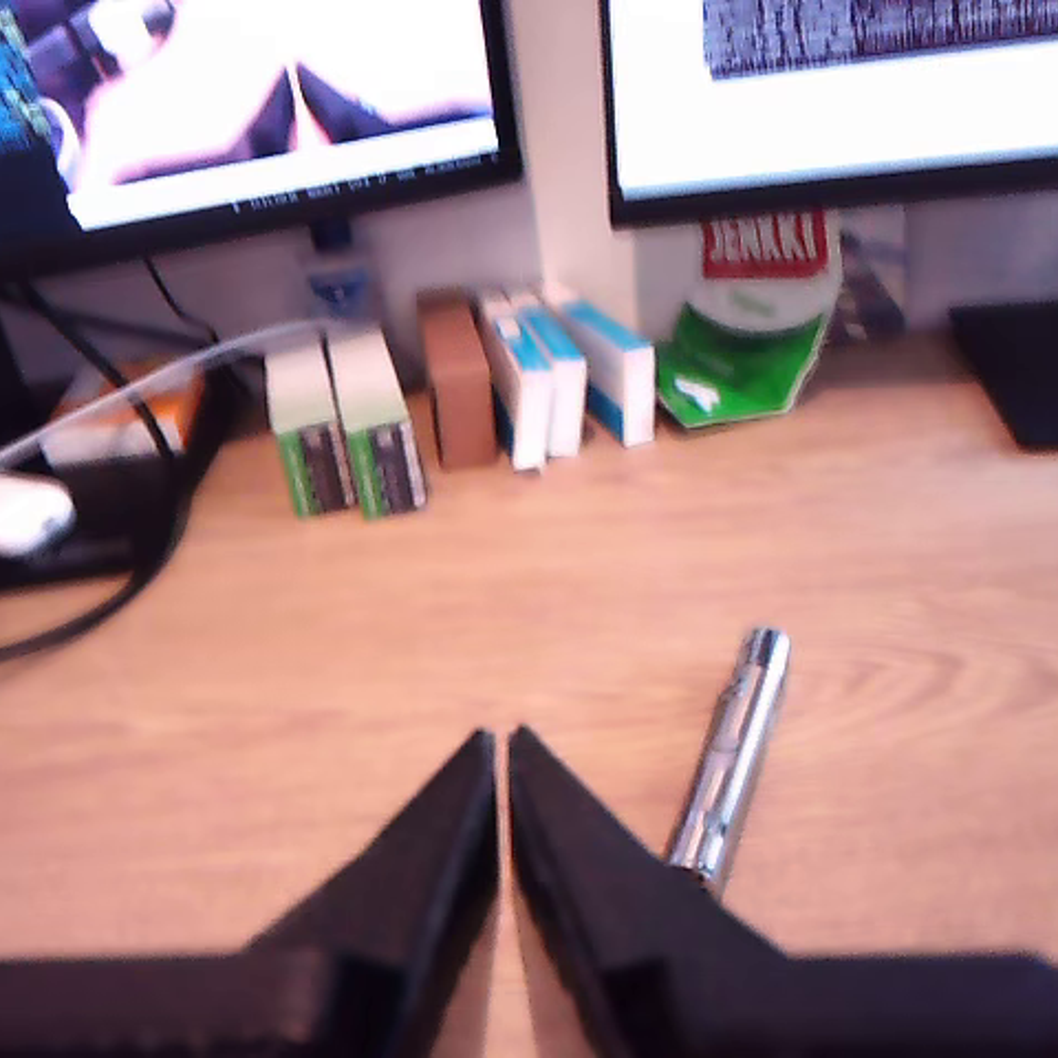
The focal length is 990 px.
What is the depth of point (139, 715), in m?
0.369
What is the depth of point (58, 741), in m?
0.362
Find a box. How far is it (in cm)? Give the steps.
Position in the image: (474, 397)
Edge pixels: (427, 382), (490, 373)
Apparent span = √((490 - 427)² + (382 - 373)²) = 64 px
True span ≈ 3.1 cm
Depth = focal length · true span / apparent span = 990 · 3.1 / 64 = 48.0 cm
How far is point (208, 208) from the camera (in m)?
0.473
